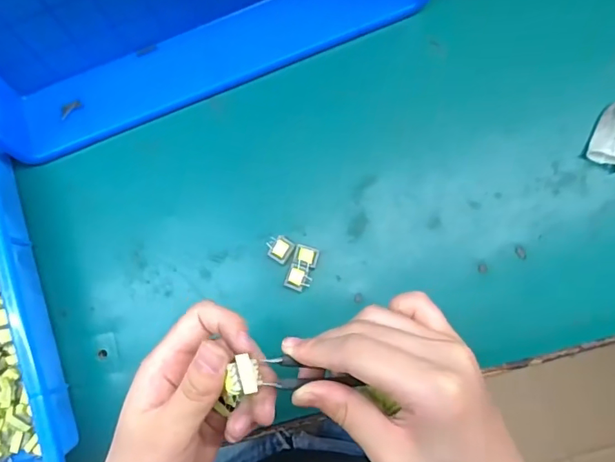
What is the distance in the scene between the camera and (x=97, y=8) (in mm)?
380

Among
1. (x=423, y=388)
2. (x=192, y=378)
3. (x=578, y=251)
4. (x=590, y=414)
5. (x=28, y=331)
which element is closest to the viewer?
(x=423, y=388)

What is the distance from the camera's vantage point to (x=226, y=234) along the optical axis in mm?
422

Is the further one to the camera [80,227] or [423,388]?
[80,227]

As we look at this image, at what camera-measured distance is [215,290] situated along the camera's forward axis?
0.411m

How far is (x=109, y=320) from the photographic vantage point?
41.1 centimetres

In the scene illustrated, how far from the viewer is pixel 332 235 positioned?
0.418 m

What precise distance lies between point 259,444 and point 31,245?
0.981 feet

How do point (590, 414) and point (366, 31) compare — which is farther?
point (590, 414)

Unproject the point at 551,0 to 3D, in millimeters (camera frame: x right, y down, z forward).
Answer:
(211, -199, 455)

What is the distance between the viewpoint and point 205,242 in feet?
1.383

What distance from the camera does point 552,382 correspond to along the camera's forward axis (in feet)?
4.556

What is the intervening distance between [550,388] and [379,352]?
137.6 cm

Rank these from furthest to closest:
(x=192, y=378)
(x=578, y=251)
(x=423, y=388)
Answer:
(x=578, y=251), (x=192, y=378), (x=423, y=388)

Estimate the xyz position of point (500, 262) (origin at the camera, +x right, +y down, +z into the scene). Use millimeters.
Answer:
(155, 26, 414)

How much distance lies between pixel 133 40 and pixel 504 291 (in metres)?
0.371

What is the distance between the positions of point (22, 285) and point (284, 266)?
20.3cm

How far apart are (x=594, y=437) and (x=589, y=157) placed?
1202 millimetres

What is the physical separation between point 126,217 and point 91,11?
163 millimetres

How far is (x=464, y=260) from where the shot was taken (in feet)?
1.361

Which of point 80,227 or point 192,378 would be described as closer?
point 192,378

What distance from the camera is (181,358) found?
0.266m

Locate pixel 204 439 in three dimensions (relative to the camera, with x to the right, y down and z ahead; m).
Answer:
(-0.060, 0.122, 0.287)
